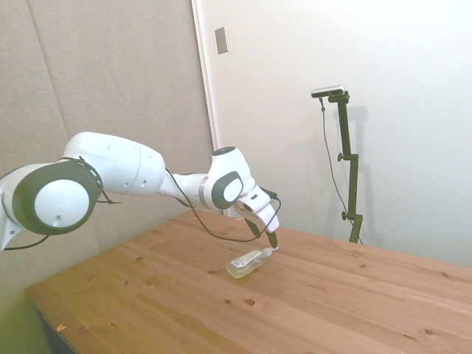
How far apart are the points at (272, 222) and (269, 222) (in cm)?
1.0
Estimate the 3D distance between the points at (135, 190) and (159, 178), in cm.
5.2
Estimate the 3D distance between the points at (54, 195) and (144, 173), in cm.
17.3
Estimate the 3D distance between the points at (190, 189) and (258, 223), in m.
0.23
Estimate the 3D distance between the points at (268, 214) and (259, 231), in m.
0.19
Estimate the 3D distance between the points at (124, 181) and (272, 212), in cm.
41.3
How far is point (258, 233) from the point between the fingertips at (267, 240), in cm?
4.2
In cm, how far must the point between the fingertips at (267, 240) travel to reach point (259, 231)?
4.4
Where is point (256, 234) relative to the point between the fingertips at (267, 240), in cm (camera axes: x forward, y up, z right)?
2.2, 1.7, -3.4
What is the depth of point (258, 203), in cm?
78.5
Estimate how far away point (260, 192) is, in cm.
81.2
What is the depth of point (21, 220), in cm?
39.6
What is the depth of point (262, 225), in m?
0.83
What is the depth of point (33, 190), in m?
0.39
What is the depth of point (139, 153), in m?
0.56
